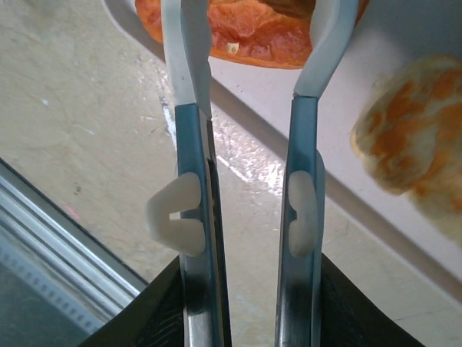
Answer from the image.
Would turning the camera to the left make the pale roll at pixel x=430, y=143 drift toward the edge of the frame?
Answer: yes
In image terms, which way, right or left, should the gripper shift to go from the pale roll at pixel x=430, y=143 over to the orange croissant at pixel x=245, y=24?
Answer: left
